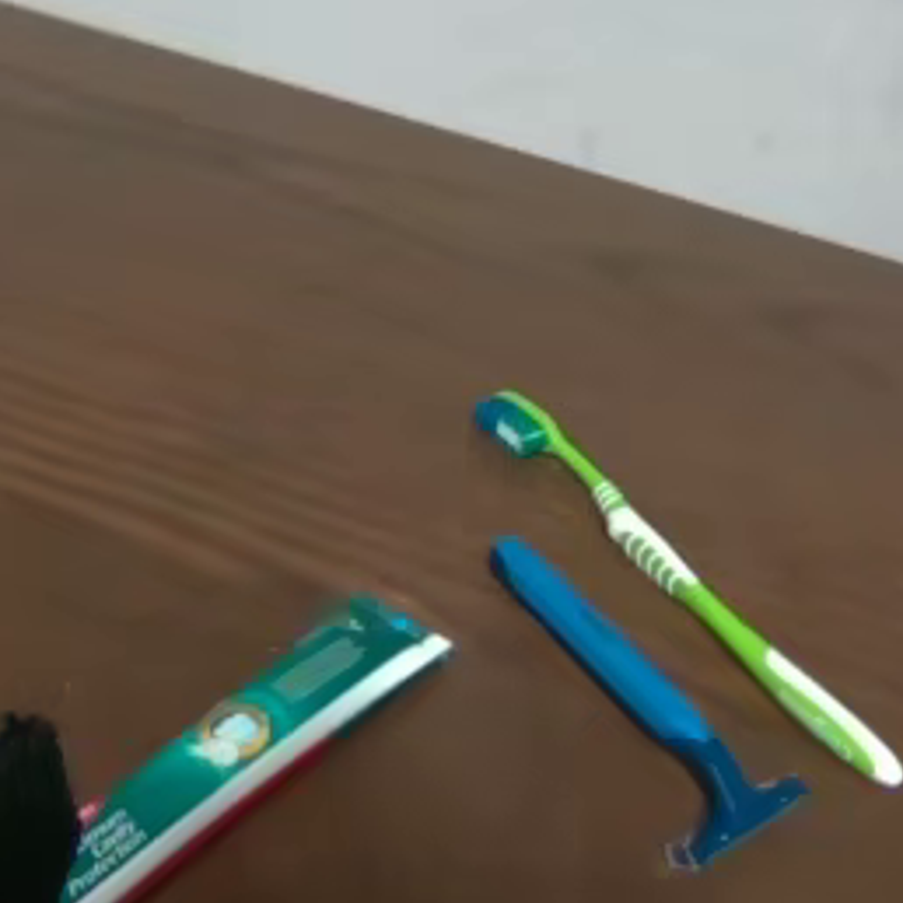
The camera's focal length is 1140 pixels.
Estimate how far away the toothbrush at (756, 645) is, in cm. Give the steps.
Actual size ≈ 18.2 cm
Endpoints: (490, 399), (901, 779)
Size in pixels = √((901 - 490)² + (779 - 399)²) = 560 px
Distance = focal length × actual size / size in pixels = 1140 × 18.2 / 560 = 37.0 cm
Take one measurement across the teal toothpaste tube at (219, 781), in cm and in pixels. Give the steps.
Actual size ≈ 2.0 cm
Endpoints: (183, 736), (240, 807)
Size in pixels = √((240 - 183)² + (807 - 736)²) = 91 px
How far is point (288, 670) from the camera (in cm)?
28.0
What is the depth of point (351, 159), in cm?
56.2
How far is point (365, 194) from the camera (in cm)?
53.4
